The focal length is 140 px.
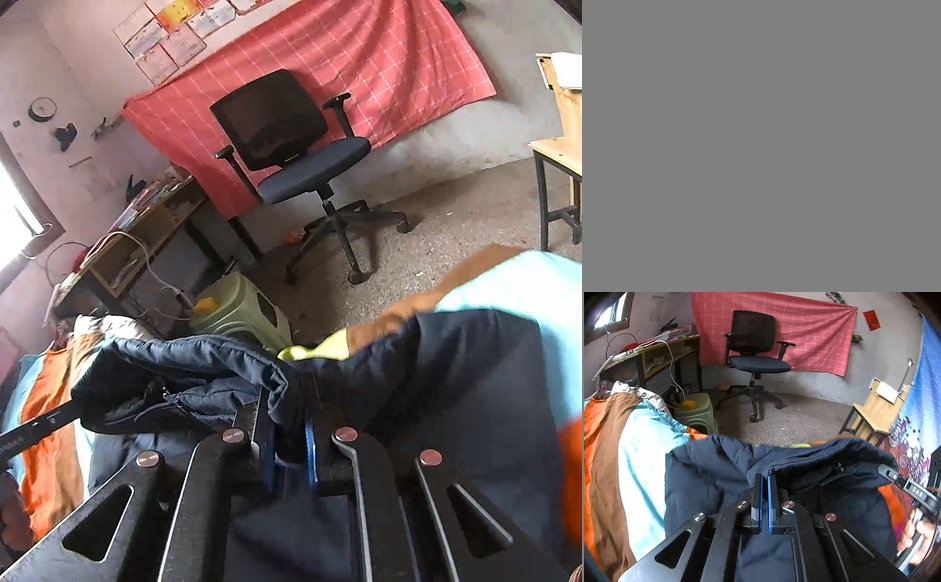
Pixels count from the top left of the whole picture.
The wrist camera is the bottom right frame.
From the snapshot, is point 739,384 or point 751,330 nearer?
point 751,330

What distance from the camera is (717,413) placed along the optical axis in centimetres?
118.3

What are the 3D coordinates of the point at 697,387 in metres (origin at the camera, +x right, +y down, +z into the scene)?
(-0.802, -0.678, 1.440)

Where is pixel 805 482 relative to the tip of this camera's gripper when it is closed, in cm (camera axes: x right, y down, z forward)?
(4.9, 1.1, 1.7)

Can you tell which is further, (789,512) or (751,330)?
(751,330)

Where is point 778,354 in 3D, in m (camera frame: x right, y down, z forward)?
(0.153, -0.847, 1.112)

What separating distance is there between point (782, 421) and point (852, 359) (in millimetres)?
1437

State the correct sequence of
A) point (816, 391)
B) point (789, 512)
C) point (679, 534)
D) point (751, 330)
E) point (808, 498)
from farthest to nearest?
point (816, 391)
point (751, 330)
point (808, 498)
point (789, 512)
point (679, 534)

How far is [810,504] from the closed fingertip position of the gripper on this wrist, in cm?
8.2

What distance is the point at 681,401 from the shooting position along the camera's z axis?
2.003 ft

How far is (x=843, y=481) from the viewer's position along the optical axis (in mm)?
169

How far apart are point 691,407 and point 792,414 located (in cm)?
100.5

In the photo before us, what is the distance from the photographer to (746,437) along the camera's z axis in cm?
102.4

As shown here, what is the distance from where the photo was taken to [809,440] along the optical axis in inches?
44.81

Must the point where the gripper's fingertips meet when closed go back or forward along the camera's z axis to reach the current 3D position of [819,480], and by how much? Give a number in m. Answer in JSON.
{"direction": "forward", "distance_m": 0.025}

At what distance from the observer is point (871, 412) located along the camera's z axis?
0.850m

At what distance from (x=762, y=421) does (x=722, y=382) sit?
770mm

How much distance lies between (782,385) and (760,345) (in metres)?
0.633

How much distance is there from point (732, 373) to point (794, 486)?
1572 mm

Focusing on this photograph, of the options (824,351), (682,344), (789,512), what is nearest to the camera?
(789,512)

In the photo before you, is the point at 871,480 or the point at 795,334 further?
the point at 795,334

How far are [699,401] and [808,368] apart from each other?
4.501ft

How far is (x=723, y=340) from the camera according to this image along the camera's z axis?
1.057 m

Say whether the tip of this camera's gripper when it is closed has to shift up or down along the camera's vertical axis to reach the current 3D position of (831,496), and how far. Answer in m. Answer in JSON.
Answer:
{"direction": "down", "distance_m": 0.043}

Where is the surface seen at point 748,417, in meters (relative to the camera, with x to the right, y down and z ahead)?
(-0.126, -0.224, 1.203)

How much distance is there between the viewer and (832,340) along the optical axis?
117.2 centimetres

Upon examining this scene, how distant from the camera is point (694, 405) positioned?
2.112 feet
